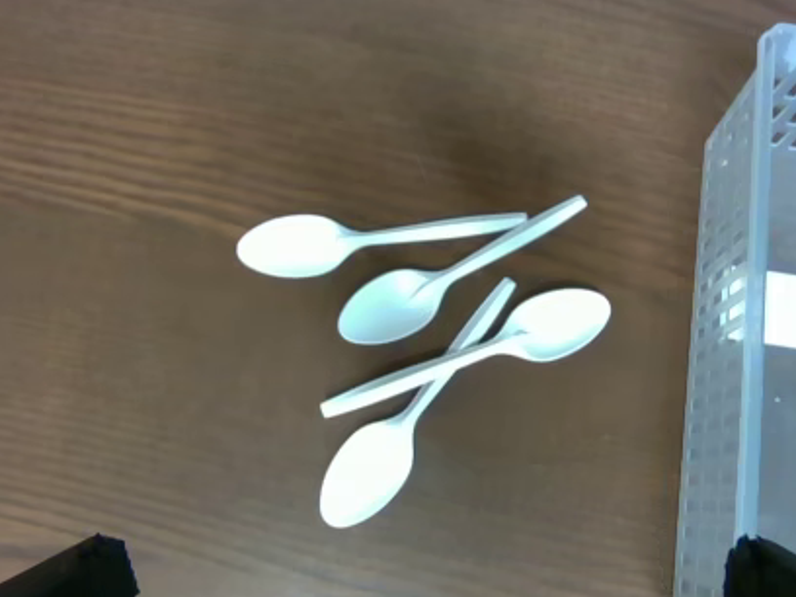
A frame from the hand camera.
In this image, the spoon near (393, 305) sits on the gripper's left.
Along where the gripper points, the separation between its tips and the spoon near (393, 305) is 0.26m.
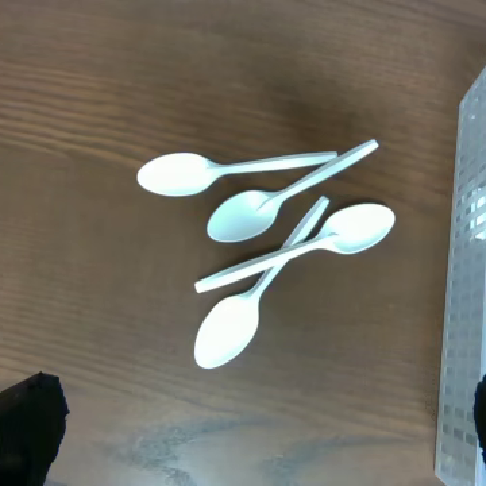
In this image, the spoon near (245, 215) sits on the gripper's left.
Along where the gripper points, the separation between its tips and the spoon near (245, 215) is 0.26m.
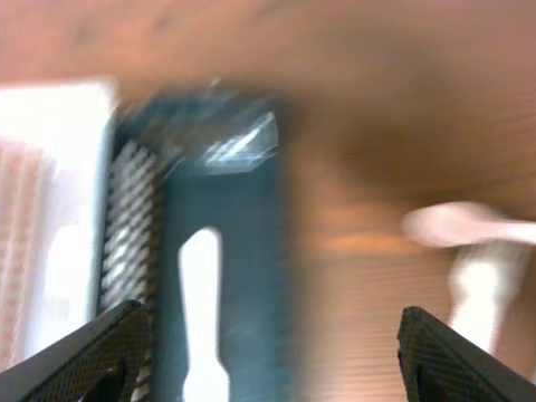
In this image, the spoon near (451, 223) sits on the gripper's right.
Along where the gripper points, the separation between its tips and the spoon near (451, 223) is 0.19m.
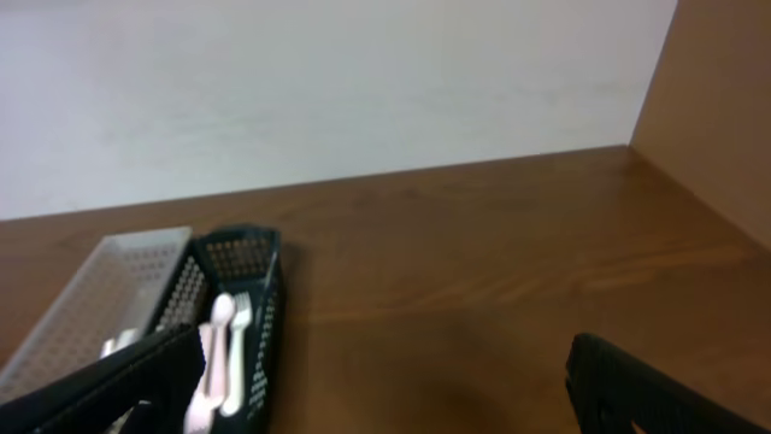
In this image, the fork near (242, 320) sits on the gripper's left.
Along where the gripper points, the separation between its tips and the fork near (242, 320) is 0.32m.
